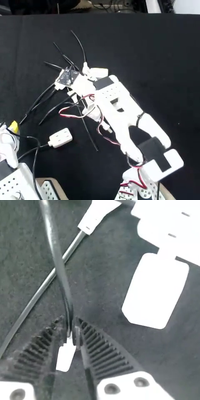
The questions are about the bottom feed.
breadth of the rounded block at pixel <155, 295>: 4.1 centimetres
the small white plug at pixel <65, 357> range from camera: 16.9 centimetres
